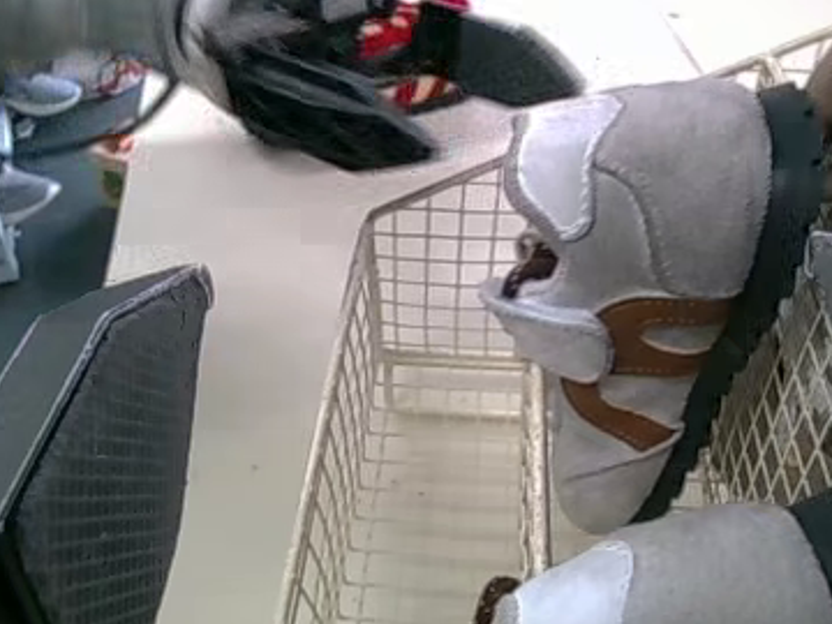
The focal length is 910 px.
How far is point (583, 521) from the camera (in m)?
0.269
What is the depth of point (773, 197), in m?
0.196
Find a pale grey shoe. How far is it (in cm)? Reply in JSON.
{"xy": [666, 199], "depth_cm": 19.5}
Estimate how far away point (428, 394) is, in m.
0.420
